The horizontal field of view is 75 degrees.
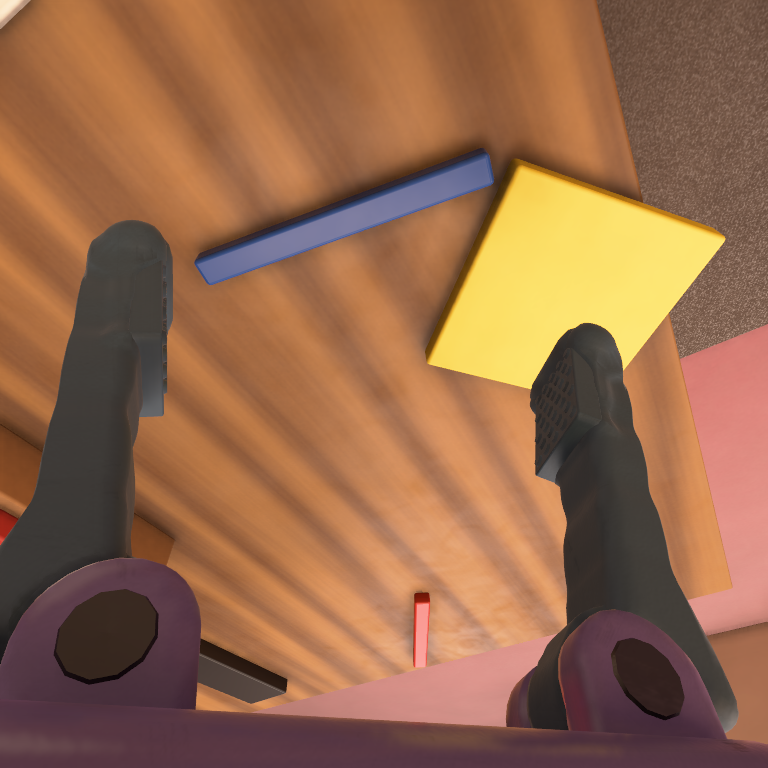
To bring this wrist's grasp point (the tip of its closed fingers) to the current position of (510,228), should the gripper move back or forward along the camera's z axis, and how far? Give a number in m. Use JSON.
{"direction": "forward", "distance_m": 0.070}

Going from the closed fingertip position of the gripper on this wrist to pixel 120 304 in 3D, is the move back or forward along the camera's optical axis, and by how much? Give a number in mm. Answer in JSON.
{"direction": "back", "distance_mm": 40}

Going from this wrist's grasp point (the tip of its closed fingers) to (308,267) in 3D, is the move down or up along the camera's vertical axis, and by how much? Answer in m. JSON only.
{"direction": "up", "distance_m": 0.036}

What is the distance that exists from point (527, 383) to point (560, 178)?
0.103 m

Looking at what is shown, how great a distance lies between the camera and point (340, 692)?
2215mm

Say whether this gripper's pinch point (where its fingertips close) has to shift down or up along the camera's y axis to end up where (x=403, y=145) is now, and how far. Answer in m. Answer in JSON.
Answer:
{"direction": "up", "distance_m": 0.076}

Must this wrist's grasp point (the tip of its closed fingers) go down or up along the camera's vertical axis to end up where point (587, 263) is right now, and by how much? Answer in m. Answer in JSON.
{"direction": "up", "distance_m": 0.035}

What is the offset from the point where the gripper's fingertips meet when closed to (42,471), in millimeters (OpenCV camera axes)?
(-42, 29, -69)

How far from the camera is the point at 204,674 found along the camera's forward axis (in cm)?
47.4

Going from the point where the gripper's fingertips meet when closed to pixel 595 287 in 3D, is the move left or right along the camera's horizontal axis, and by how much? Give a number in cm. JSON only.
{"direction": "right", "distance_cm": 9.9}

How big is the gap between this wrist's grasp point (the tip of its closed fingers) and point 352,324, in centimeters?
11.3

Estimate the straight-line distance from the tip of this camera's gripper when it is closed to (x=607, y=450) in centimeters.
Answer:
6.7

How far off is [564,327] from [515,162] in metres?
0.081

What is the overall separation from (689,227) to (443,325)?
0.110 m

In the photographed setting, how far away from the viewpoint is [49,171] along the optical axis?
0.197 metres

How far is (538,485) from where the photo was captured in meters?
0.330

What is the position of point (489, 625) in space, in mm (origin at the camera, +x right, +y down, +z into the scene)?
(97, 223, 457)

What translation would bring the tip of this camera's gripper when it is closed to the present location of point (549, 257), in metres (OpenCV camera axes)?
(0.075, -0.037, 0.079)

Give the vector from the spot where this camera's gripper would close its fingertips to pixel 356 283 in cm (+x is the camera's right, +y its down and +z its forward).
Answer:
(-1.0, -3.0, 9.7)

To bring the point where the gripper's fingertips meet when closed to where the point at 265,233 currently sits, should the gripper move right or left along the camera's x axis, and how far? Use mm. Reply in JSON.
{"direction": "left", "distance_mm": 46}
